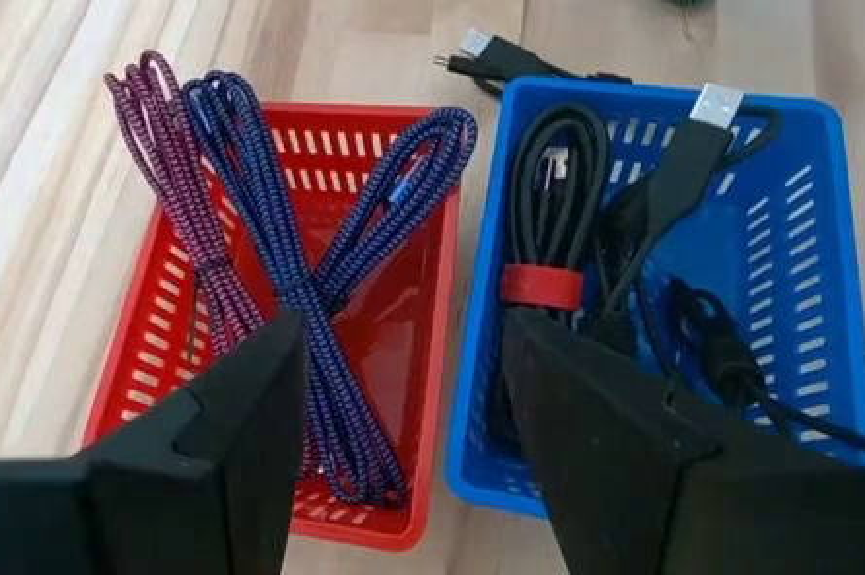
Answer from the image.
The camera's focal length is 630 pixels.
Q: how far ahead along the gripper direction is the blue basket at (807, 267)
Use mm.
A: 96 mm.
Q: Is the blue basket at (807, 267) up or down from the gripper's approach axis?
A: Down.
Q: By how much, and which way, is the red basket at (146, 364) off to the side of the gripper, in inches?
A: 3.4 in left.
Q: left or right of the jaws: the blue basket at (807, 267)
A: Right.
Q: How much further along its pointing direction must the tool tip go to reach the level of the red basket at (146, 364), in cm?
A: 10.2 cm.
